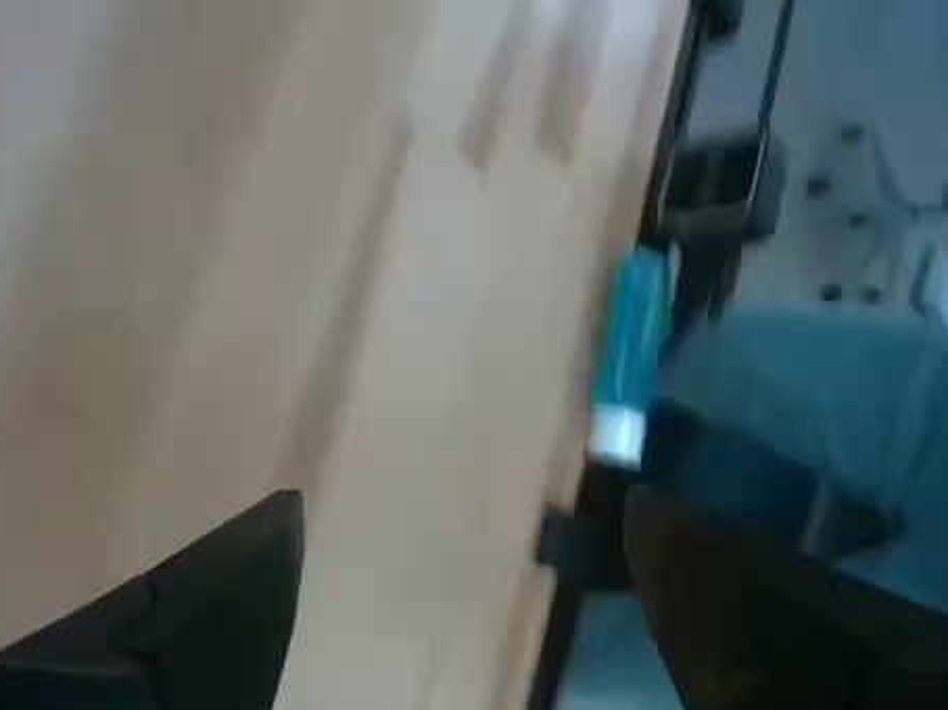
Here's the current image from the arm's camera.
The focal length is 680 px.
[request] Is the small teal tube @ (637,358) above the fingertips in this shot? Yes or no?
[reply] yes
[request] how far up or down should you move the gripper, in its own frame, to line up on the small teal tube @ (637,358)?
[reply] 38mm down
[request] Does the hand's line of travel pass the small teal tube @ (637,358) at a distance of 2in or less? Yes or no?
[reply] no
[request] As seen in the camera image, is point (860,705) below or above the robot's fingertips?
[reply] below
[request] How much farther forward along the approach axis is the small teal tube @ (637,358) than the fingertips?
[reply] approximately 194mm
